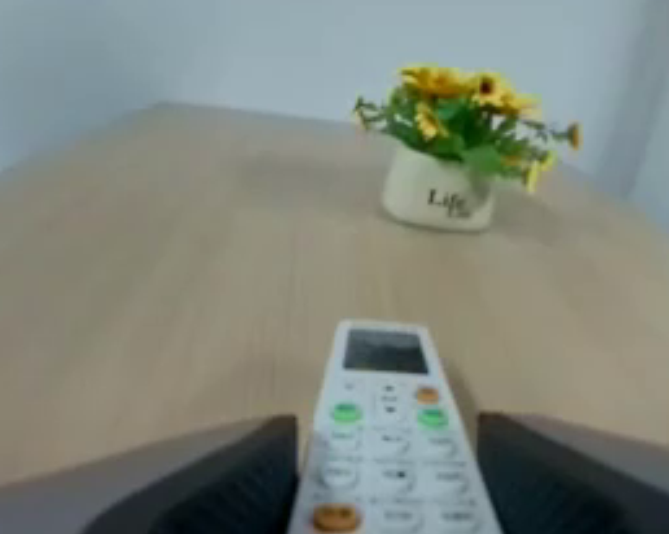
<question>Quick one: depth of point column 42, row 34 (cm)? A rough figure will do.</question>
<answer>76 cm</answer>
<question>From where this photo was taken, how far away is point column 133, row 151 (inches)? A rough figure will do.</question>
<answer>19 in</answer>
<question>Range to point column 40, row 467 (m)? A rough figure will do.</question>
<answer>0.14 m</answer>
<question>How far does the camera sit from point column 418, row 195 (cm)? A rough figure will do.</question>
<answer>40 cm</answer>
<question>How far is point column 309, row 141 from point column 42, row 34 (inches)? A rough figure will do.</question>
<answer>31 in</answer>
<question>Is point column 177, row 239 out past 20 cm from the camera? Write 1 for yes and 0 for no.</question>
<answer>1</answer>
